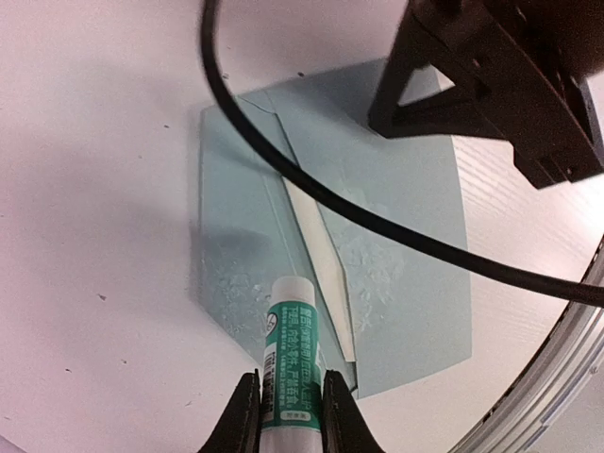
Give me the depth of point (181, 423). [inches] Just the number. 9.1
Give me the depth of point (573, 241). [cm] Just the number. 18.5
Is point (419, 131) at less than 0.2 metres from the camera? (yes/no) Yes.
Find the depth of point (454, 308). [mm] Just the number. 197
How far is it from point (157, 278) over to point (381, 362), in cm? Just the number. 16.4
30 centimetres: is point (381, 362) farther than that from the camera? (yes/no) No.
